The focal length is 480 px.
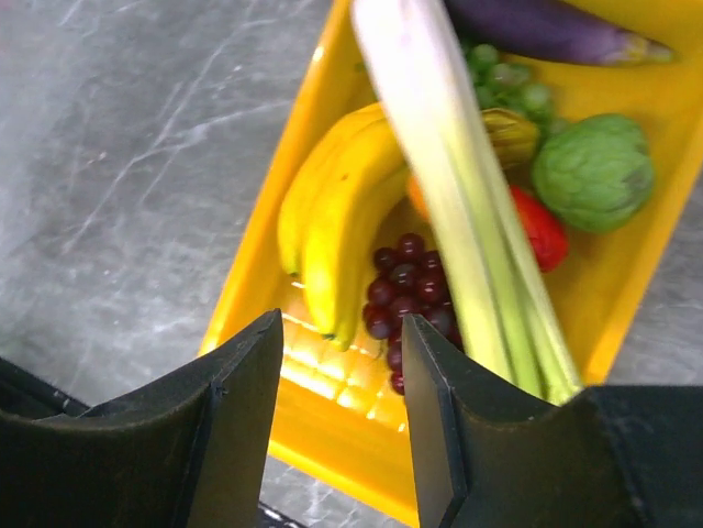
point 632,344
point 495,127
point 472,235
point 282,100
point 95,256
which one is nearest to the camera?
point 472,235

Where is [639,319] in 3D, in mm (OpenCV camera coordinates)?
(205, 39, 332)

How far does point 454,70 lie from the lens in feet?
0.896

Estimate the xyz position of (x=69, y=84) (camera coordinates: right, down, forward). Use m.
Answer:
(-0.252, -0.161, 0.428)

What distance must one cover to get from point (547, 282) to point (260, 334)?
0.897ft

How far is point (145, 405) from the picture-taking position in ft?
0.249

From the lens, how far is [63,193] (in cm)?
43.0

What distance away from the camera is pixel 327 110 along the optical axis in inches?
13.08

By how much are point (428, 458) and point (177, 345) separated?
0.359 meters

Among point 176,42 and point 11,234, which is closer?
point 176,42

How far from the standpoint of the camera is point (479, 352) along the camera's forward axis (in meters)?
0.273

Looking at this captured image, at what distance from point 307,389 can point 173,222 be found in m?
0.180

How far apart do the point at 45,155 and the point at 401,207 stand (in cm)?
32.9

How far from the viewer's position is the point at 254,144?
39.1 centimetres

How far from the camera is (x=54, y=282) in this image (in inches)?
17.08

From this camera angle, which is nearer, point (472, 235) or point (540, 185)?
point (472, 235)

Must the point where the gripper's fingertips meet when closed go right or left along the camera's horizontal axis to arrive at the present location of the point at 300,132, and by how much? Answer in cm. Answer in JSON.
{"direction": "left", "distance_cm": 3.1}

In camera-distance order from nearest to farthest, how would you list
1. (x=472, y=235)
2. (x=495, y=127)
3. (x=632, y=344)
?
(x=472, y=235), (x=495, y=127), (x=632, y=344)

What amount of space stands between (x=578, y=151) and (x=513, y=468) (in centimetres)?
26.9

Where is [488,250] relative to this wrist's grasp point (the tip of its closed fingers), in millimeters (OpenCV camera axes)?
(81, -26, 123)

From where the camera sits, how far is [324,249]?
277mm

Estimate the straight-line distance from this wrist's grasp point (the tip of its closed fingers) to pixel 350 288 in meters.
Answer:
0.145

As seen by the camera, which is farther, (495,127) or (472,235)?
(495,127)

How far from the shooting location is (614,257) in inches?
11.88

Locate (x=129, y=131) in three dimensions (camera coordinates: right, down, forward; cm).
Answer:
(-19.3, -11.5, 41.5)

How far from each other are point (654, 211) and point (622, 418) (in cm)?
29.4

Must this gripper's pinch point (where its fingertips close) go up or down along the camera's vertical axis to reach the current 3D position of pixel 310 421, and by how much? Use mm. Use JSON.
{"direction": "down", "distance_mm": 103}
